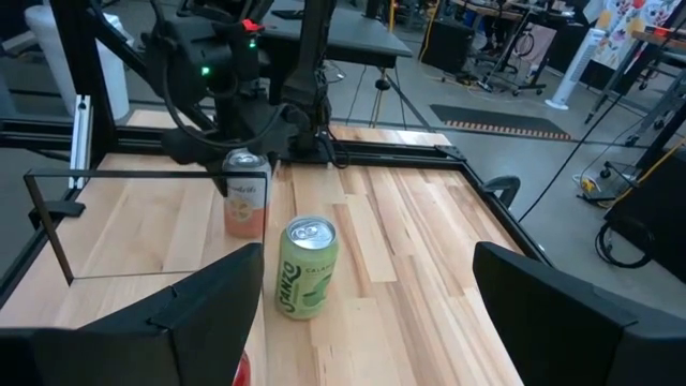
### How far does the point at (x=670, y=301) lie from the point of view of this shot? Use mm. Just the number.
1806

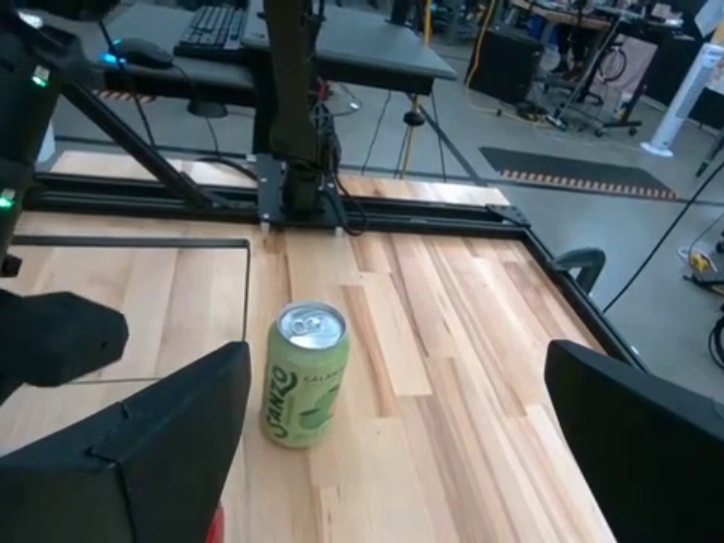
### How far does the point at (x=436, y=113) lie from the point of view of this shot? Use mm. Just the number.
4056

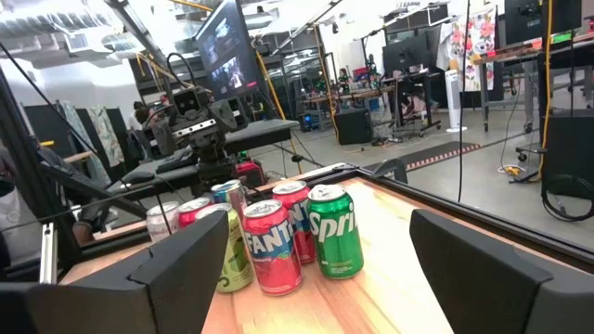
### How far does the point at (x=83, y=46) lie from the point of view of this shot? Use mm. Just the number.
4391

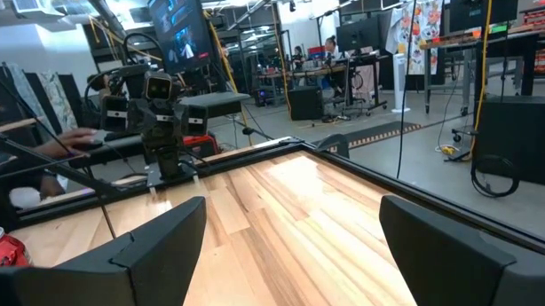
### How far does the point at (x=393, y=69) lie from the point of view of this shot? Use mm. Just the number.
4982

